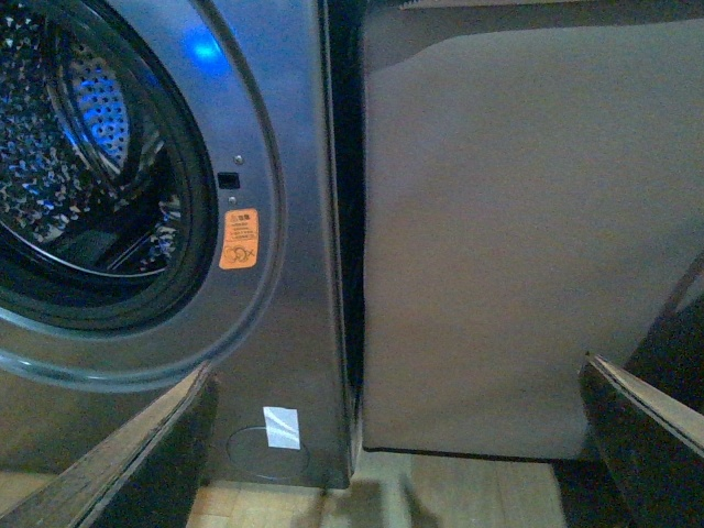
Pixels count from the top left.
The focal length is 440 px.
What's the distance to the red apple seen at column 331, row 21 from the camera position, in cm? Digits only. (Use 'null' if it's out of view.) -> null
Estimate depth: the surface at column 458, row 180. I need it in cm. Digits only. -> 37.6
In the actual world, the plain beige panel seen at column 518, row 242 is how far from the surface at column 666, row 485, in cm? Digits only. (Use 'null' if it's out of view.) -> 34.5
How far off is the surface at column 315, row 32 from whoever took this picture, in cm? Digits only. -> 30.6
